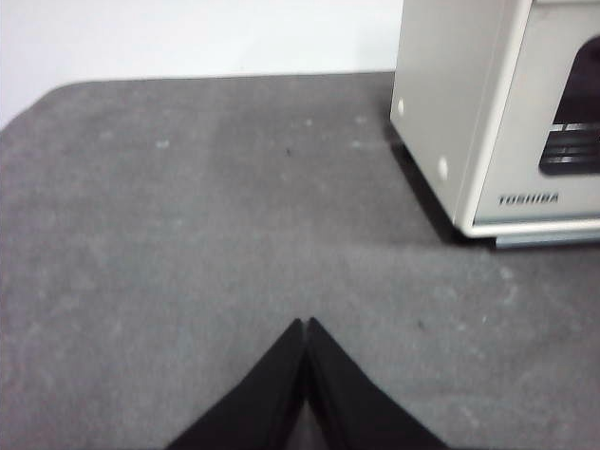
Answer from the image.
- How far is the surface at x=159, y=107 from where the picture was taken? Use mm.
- 592 mm
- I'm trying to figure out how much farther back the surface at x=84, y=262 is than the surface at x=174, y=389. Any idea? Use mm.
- 90 mm
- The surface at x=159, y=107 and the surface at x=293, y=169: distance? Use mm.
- 260 mm
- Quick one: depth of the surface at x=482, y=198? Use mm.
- 291 mm
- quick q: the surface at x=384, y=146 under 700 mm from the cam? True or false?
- True
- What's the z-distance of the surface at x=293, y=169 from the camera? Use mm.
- 441 mm
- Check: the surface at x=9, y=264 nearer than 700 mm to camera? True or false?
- True
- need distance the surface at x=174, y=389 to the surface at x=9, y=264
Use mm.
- 184 mm
